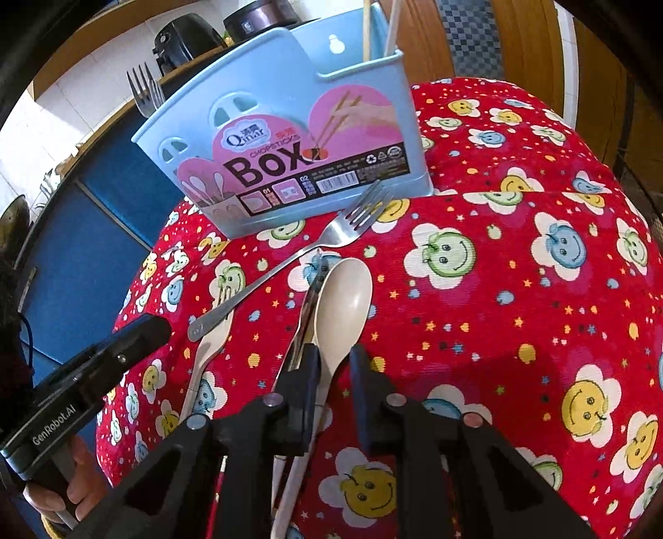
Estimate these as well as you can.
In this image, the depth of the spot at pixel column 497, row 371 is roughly 9.0 cm.
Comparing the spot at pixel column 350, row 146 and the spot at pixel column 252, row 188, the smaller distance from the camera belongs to the spot at pixel column 350, row 146.
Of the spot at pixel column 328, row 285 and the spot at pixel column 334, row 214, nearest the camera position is the spot at pixel column 328, row 285.
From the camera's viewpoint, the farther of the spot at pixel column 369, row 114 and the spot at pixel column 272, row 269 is the spot at pixel column 272, row 269.
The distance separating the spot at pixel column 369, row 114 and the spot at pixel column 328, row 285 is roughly 9.9 cm.
